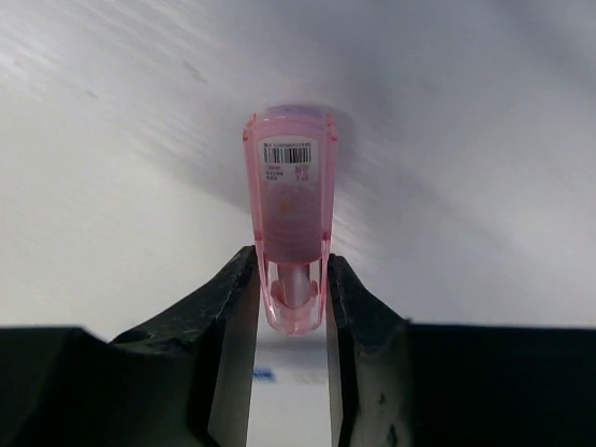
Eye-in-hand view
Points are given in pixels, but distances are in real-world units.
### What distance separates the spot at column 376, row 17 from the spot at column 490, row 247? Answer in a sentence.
I'd say 110 millimeters.

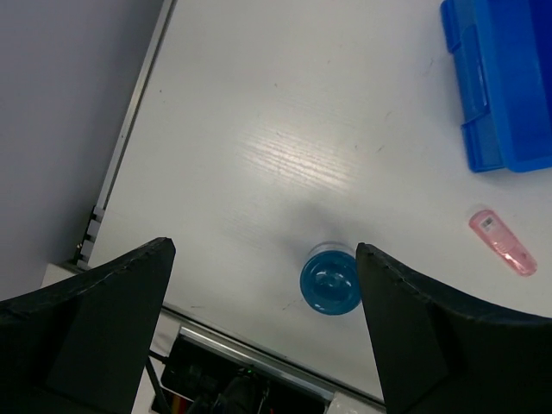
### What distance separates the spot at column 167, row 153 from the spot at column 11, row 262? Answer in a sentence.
I'd say 215 millimeters.

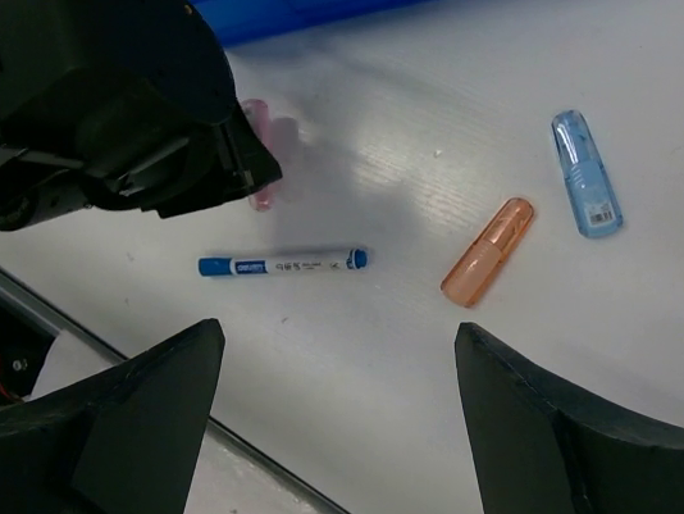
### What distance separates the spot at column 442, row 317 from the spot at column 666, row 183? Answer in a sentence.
I'd say 171 millimeters.

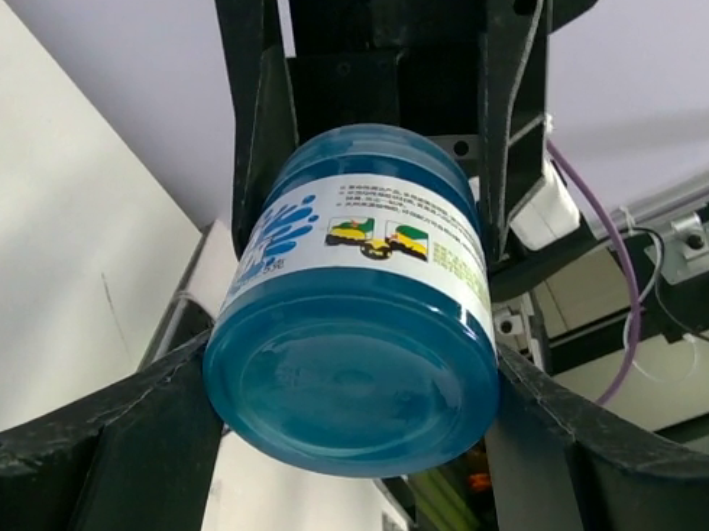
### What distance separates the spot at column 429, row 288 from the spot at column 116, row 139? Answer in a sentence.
I'd say 730 millimeters.

